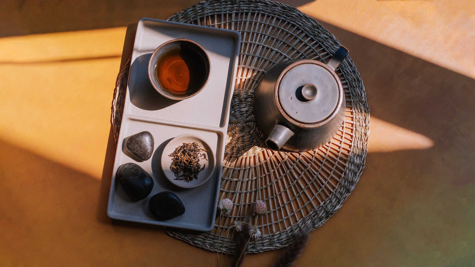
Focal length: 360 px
### What's the distance to the teapot at (300, 103) from the camera position? Report lengths in cm. Return JSON.
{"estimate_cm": 42.5}

### how far away is the black pebble at (165, 205) from the camera in this shot
Report lengths in cm. Return JSON.
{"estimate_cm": 50.7}

### In this picture, how far from the camera is the rectangular tray at (177, 120)? Report lengths in cm. Return JSON.
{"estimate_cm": 52.5}

### Answer this for the image: the dark smooth stone at (135, 181) closer to the camera than the teapot lid at (309, 91)? Return JSON.
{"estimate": false}

### How far back from the lens is the small ceramic dish at (202, 161)? Report lengths in cm. Return JSON.
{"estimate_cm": 52.1}

### How far off is the small ceramic dish at (202, 161) from the teapot at (300, 103)? Report lengths in cm. Return JSON.
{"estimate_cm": 17.5}

### In this image, is point (351, 27) over 30 centimeters away from the camera? Return JSON.
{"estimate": true}

